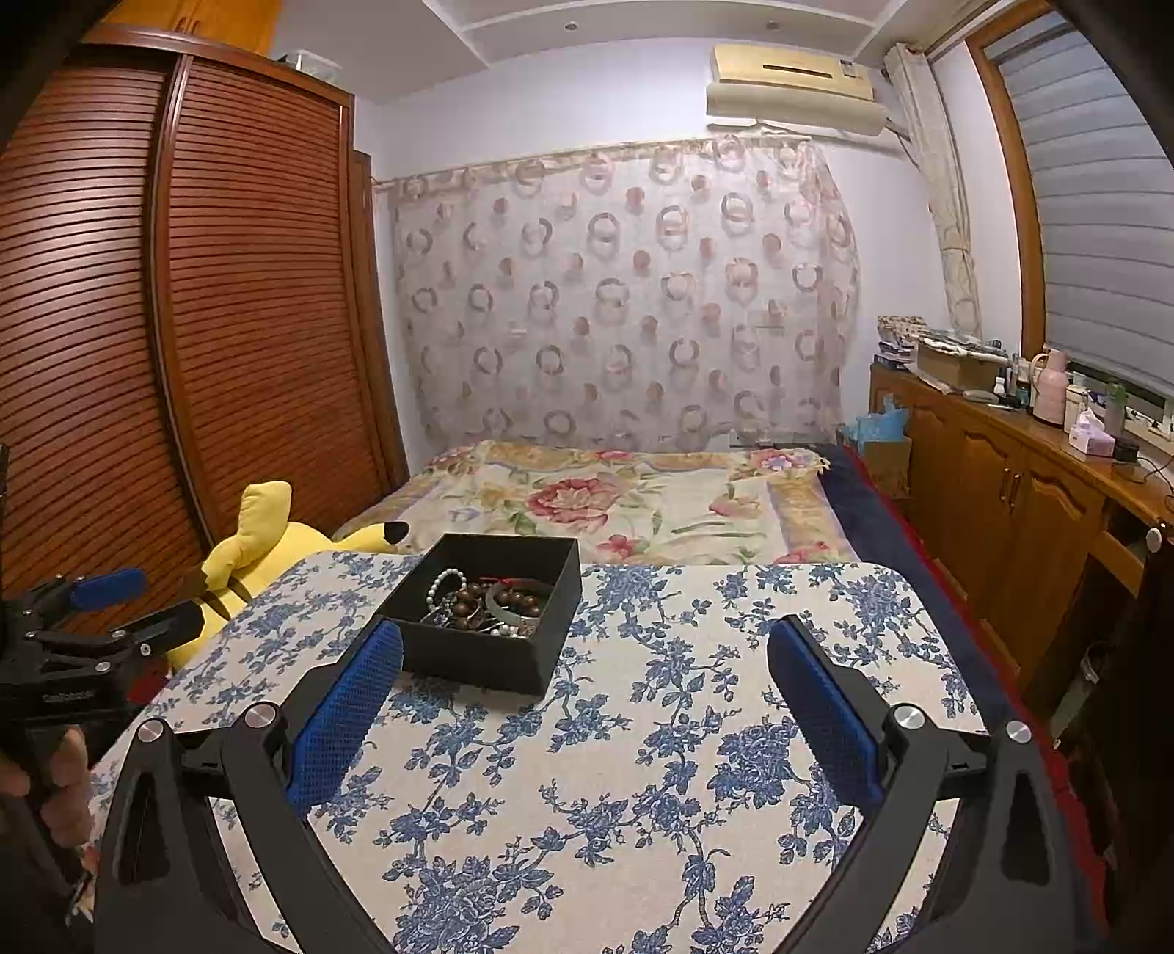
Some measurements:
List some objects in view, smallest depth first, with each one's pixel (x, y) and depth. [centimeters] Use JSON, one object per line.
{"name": "floral blanket", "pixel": [662, 795], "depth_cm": 21.1}
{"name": "black open box", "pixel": [523, 666], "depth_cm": 27.9}
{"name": "yellow plush toy", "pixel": [265, 544], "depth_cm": 63.6}
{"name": "floral blanket", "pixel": [770, 506], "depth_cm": 110.4}
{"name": "cardboard box", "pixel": [886, 462], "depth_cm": 154.3}
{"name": "patterned curtain", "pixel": [676, 295], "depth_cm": 192.6}

